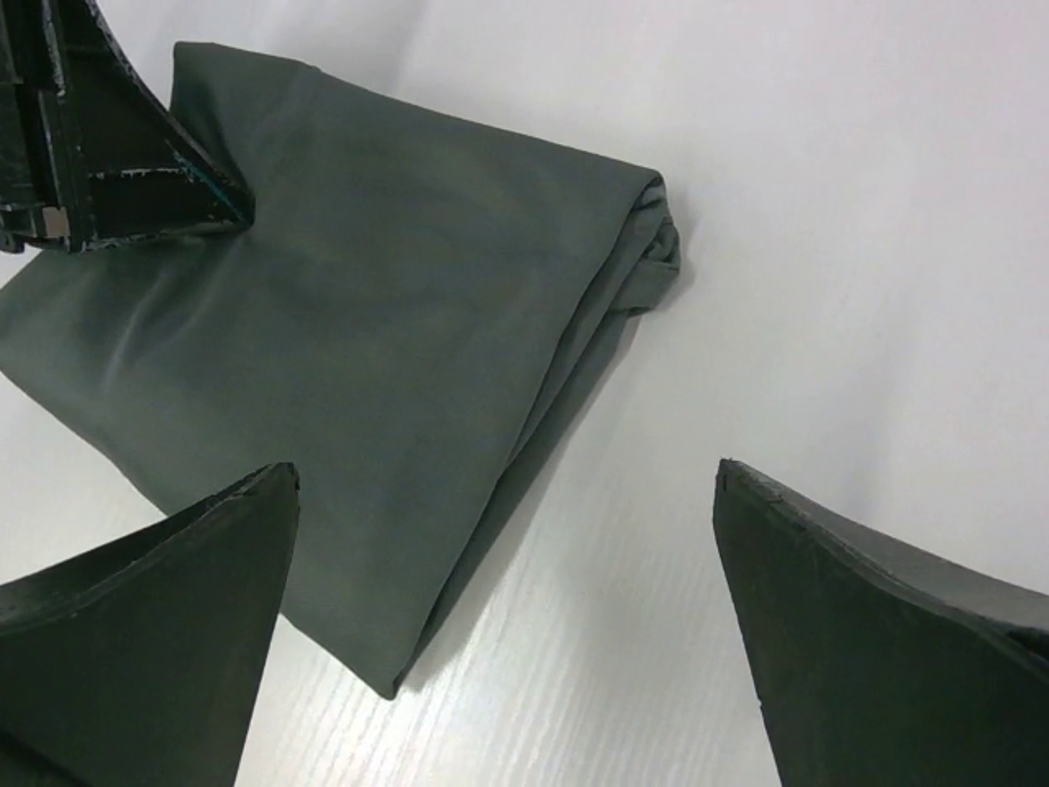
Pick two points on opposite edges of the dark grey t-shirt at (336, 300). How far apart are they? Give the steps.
Actual span: about 18.1 cm
Edge pixels: (185, 504), (470, 121)
Apparent span = sqrt((470 - 185)^2 + (504 - 121)^2) = 477 px
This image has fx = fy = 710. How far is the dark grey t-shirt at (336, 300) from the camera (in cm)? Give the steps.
Distance = focal length * actual span / apparent span = 710 * 18.1 / 477 = 26.9 cm
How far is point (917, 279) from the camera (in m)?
0.229
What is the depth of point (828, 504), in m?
0.219
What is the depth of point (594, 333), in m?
0.245
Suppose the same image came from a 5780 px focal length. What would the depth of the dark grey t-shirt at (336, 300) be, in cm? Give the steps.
Distance = focal length * actual span / apparent span = 5780 * 18.1 / 477 = 219.3 cm
